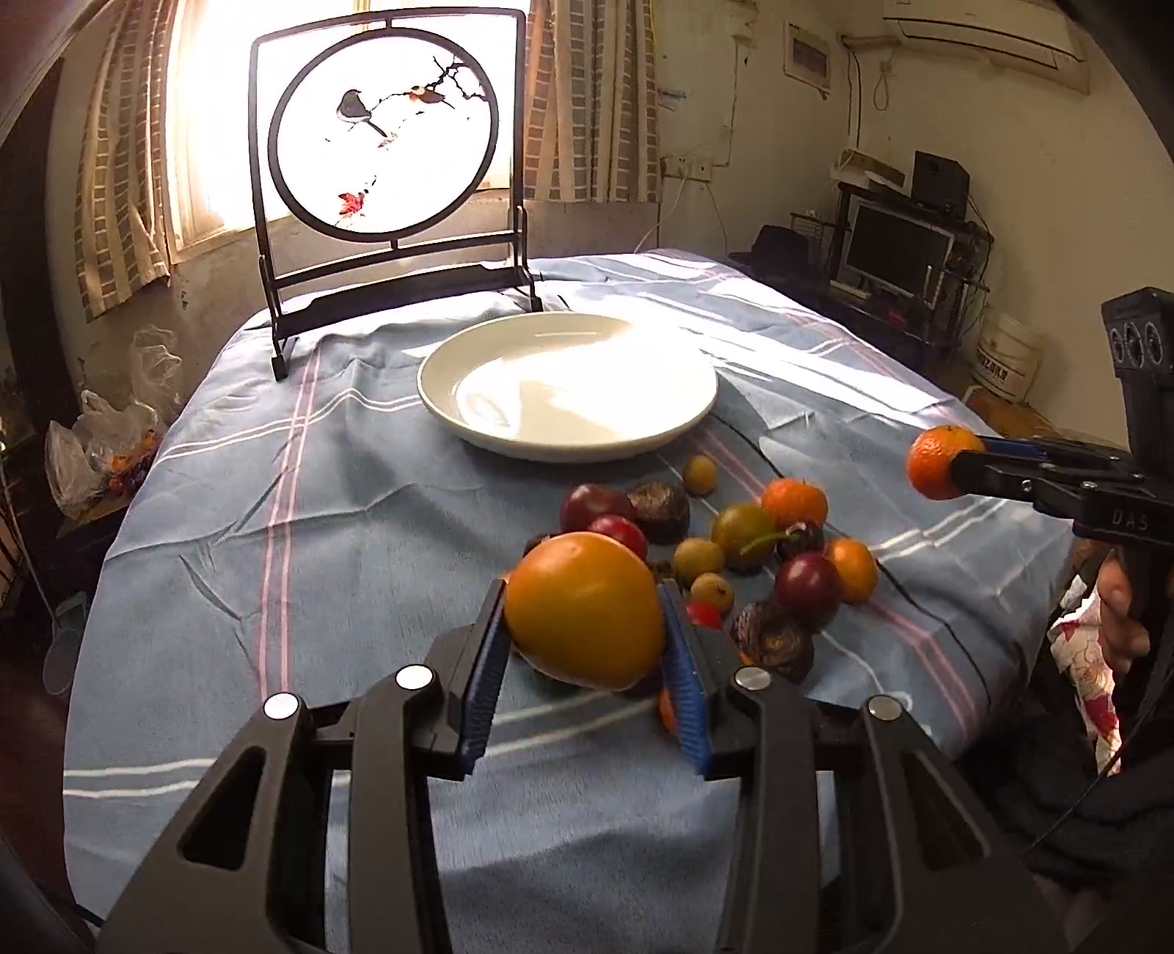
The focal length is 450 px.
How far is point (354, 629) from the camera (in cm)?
21.0
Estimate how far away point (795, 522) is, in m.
0.249
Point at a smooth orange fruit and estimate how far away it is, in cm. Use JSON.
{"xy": [583, 621], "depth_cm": 9.3}
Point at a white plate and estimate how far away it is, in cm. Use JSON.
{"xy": [566, 384], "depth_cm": 40.2}
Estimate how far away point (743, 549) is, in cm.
23.4
